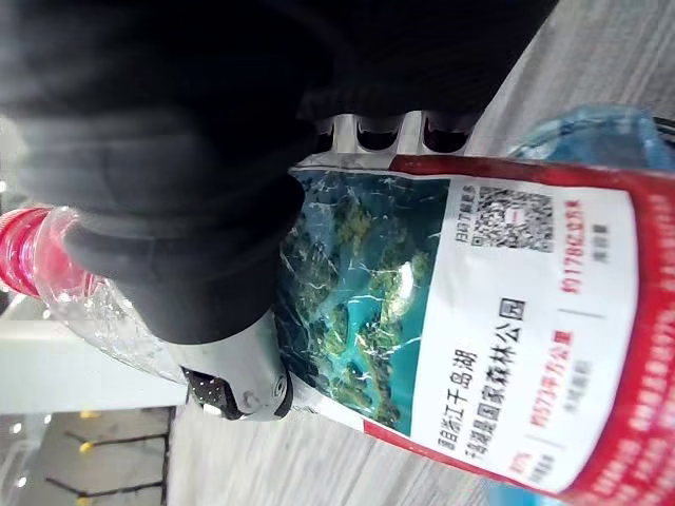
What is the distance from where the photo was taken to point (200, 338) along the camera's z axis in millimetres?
67

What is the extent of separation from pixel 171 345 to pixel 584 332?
8.2 centimetres

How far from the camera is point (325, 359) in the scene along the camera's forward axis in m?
0.083

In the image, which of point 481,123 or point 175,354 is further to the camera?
point 481,123

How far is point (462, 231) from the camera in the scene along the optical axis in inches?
2.70

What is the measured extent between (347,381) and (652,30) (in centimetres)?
65.4

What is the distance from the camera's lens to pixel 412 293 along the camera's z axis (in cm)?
7.0

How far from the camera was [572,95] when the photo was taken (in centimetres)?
50.5

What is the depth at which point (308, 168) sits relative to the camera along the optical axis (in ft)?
0.281

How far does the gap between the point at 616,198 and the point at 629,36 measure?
2.037 ft

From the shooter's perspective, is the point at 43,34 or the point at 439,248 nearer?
the point at 43,34

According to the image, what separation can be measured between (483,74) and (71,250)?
95 mm

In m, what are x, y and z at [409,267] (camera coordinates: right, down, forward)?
(0.018, 0.001, 0.071)

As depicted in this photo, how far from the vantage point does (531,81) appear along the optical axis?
1.877 ft

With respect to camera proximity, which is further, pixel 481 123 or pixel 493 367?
pixel 481 123

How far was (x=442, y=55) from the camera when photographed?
6.3 cm

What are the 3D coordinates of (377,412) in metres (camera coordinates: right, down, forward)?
(0.012, 0.038, 0.081)
